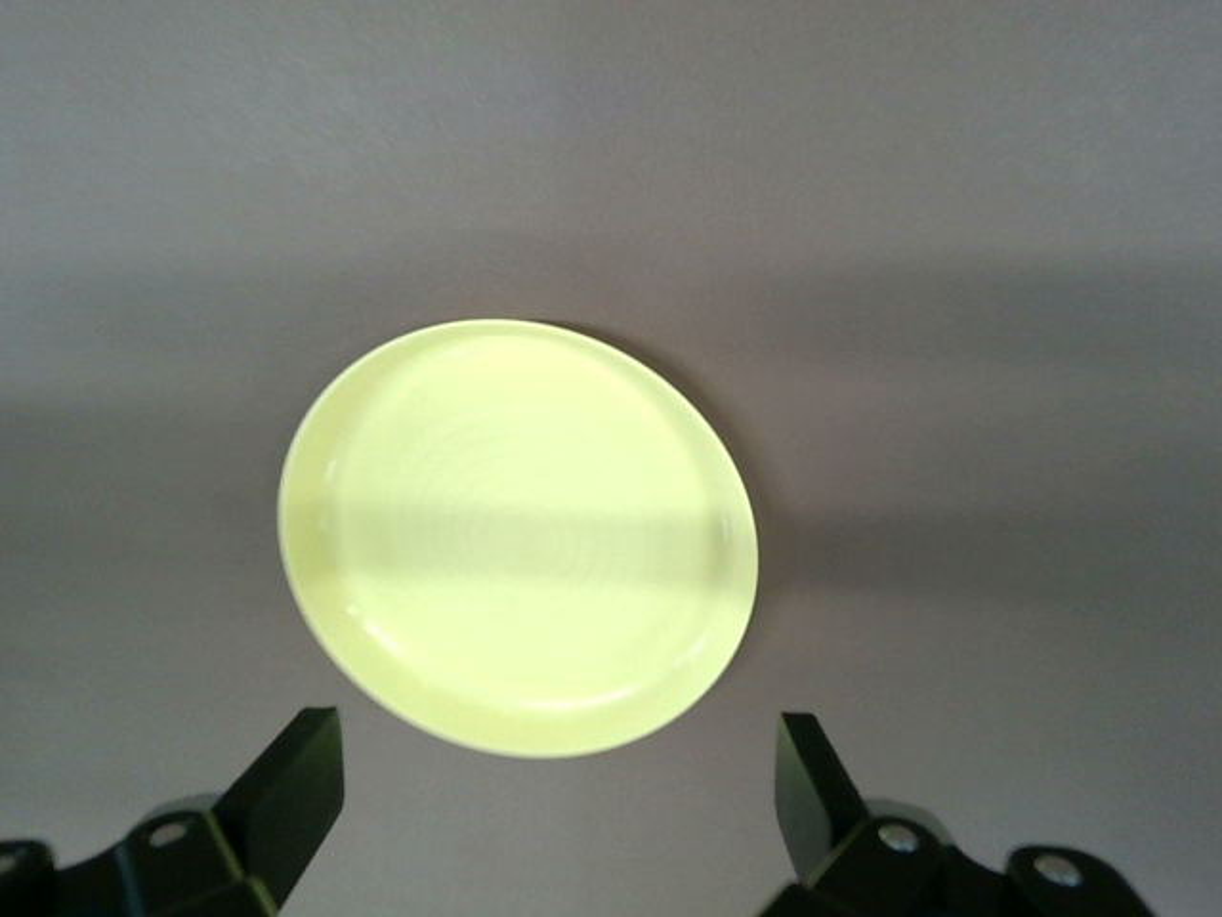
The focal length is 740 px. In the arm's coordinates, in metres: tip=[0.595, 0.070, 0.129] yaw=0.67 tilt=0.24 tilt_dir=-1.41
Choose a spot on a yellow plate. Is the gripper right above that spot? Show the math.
Yellow plate: pixel (520, 554)
Going straight down, the gripper lands at: (623, 508)
Error right in the picture ~ -0.043 m
Error up in the picture ~ -0.022 m
Picture right, in the arm's axes = (cos(yaw), sin(yaw)) = (cos(0.67), sin(0.67)) = (0.784, 0.621)
Picture up, in the arm's axes = (-sin(yaw), cos(yaw)) = (-0.621, 0.784)
Move = error right * picture right + error up * picture up = -0.043 * (0.784, 0.621) + (-0.022) * (-0.621, 0.784) = (-0.020, -0.044) m
Target = tip + move = (0.595, 0.070) + (-0.020, -0.044) = (0.575, 0.026) m
Distance to move = sqrt((-0.020)**2 + (-0.044)**2) = 0.048 m
Lined up (within 0.02 m)? 0.048 >= 0.02, so no
